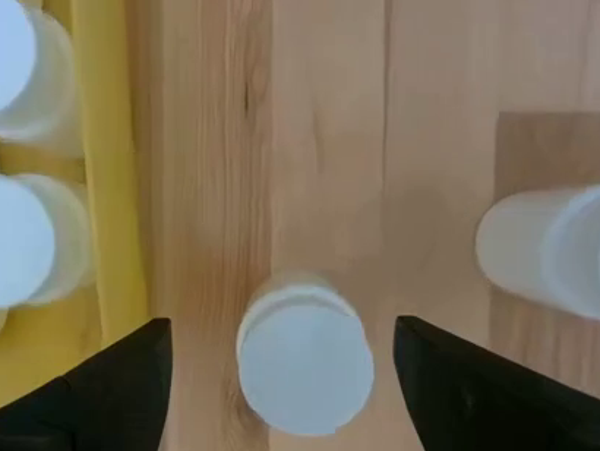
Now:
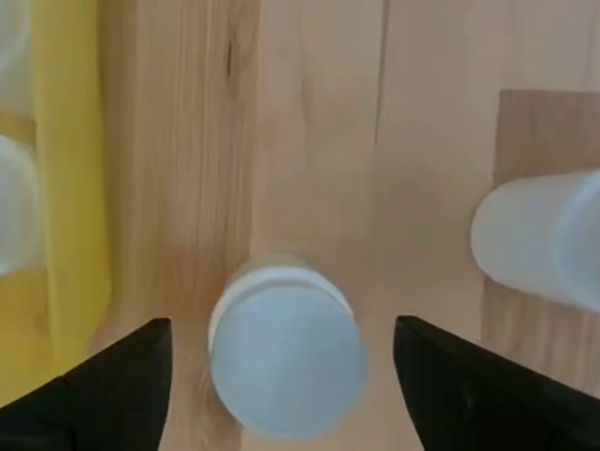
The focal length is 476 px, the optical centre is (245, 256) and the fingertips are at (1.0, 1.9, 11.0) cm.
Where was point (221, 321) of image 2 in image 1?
[247, 334]
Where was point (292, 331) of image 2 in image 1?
[309, 343]
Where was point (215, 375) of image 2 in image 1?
[242, 382]
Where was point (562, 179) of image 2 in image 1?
[552, 197]
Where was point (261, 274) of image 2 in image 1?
[281, 292]
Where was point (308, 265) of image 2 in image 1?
[324, 282]
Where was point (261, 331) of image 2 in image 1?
[282, 344]
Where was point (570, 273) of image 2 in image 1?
[558, 283]
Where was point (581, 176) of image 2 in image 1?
[568, 195]
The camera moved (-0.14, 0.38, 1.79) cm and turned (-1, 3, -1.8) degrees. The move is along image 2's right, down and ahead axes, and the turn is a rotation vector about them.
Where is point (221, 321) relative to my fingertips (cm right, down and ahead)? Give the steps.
Same point in image 1: (247, 334)
Lens distortion: small
With the camera's turn undone = (247, 334) rotated by (1, -3, 1.8) degrees = (220, 325)
Parallax in y = 325 − 321 = 4 px, too small to triangulate
Depth ≈ 10.8 cm
Right of the camera = (x − centre x) × depth ÷ focal length = (221 − 245) × 10.8 ÷ 476 = -0.5 cm
Down from the camera = (y − centre y) × depth ÷ focal length = (321 − 256) × 10.8 ÷ 476 = 1.5 cm
Offset = (right, down, depth) − fingertips = (-0.5, 1.5, 10.8) − (1.0, 1.9, 11.0) = (-1.5, -0.4, -0.2) cm
Is that point where the fingertips would close? yes
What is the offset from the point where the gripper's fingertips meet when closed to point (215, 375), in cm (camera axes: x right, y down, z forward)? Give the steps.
Same point in image 1: (242, 382)
Lens distortion: small
With the camera's turn undone = (242, 382) rotated by (1, -3, 1.8) degrees = (213, 373)
Parallax in x = 213 − 215 = -2 px, too small to triangulate
Depth ≈ 10.8 cm
Right of the camera = (x − centre x) × depth ÷ focal length = (215 − 245) × 10.8 ÷ 476 = -0.7 cm
Down from the camera = (y − centre y) × depth ÷ focal length = (375 − 256) × 10.8 ÷ 476 = 2.7 cm
Offset = (right, down, depth) − fingertips = (-0.7, 2.7, 10.8) − (1.0, 1.9, 11.0) = (-1.7, 0.8, -0.2) cm
Is that point where the fingertips would close? yes
